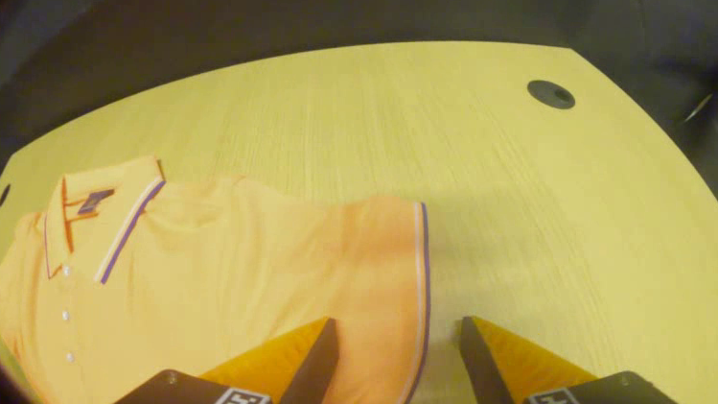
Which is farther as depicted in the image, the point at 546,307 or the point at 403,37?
the point at 403,37

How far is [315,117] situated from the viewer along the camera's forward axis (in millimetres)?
262

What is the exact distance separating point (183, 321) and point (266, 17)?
36.8cm

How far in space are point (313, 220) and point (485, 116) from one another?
0.17m

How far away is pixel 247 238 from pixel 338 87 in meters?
0.19

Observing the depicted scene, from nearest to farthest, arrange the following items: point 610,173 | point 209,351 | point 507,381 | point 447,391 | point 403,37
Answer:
point 507,381 → point 447,391 → point 209,351 → point 610,173 → point 403,37

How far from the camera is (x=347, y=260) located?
17.5 cm

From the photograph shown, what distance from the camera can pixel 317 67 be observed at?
32.4cm

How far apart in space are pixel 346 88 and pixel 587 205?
246 millimetres

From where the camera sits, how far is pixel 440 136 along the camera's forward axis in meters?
0.23

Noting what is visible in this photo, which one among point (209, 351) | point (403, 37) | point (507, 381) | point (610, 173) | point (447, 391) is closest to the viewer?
point (507, 381)

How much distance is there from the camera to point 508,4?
0.28 m

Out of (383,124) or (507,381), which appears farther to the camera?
(383,124)

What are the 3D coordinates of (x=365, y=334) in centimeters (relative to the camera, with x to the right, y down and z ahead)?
(0.2, 7.8, 14.7)

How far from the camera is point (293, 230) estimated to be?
192mm

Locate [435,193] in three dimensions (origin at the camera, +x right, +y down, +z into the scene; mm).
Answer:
(50, -6, 196)

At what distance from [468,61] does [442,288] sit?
0.944 ft

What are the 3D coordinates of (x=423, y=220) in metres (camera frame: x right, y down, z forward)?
(0.039, 0.013, 0.184)

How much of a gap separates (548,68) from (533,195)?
233 millimetres

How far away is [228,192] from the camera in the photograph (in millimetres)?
218

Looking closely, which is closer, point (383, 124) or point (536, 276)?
point (536, 276)

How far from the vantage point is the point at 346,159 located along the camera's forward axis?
0.23m

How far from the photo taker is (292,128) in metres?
0.26
